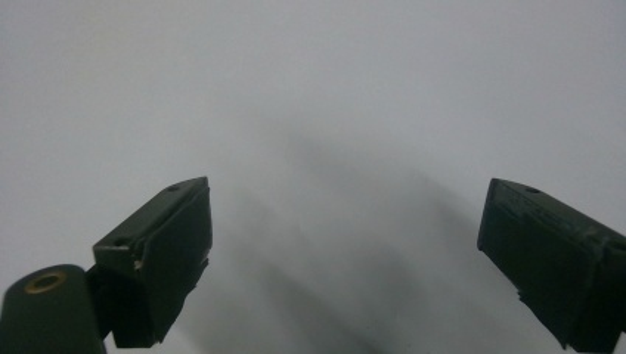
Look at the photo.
Q1. Compared with pixel (459, 272), is pixel (403, 71) closer to the camera?
A1. No.

Q2. Straight-line distance, pixel (558, 95) to pixel (262, 74)? Reply in plain English.
A2. I get 0.156 m.

Q3. Next, the distance between pixel (403, 71) and pixel (267, 171). Reply in plain English.
A3. roughly 0.093 m

Q4. How far does pixel (558, 95) lie from the point of view of this shot? Reply in plain English.
A4. The depth is 0.166 m.

Q5. Tell me which of pixel (371, 285) and pixel (177, 152) sits nearer to the lens. Reply in plain English.
A5. Closer: pixel (371, 285)

Q6. between pixel (267, 171) and pixel (262, 74) which is further from camera
Reply in plain English.
A6. Probably pixel (262, 74).

